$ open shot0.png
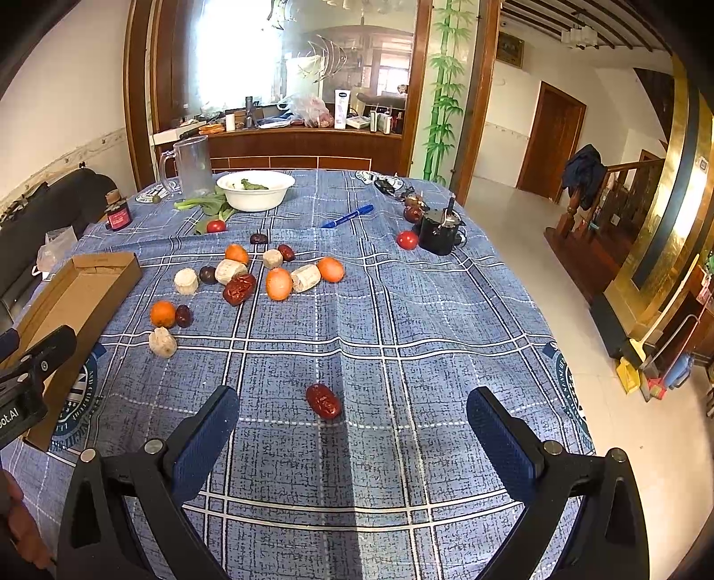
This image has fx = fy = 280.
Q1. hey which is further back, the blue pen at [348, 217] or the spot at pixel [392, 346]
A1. blue pen at [348, 217]

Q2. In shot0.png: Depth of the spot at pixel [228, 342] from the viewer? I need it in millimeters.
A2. 258

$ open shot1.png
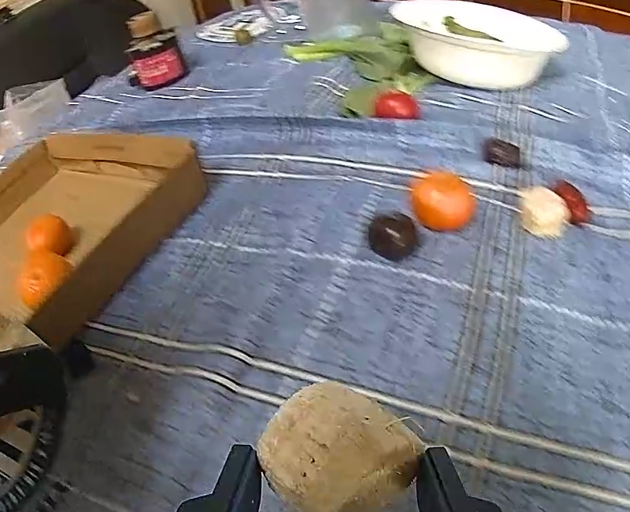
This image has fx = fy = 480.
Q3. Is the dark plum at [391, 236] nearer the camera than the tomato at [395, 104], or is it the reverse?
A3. dark plum

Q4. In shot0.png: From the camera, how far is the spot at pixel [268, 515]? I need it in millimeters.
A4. 145

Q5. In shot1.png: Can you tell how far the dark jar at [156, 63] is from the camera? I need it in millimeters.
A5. 491

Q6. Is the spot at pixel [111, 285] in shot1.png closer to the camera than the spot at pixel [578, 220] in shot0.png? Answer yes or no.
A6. yes

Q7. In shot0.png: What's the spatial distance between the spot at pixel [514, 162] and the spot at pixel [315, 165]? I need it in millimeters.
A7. 4138

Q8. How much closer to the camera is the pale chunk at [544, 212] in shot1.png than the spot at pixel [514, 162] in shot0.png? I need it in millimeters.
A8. 3198

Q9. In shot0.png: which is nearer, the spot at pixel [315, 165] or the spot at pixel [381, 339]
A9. spot at pixel [381, 339]

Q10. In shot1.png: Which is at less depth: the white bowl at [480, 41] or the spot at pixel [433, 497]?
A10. spot at pixel [433, 497]

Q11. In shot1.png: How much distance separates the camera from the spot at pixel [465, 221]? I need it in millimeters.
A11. 246

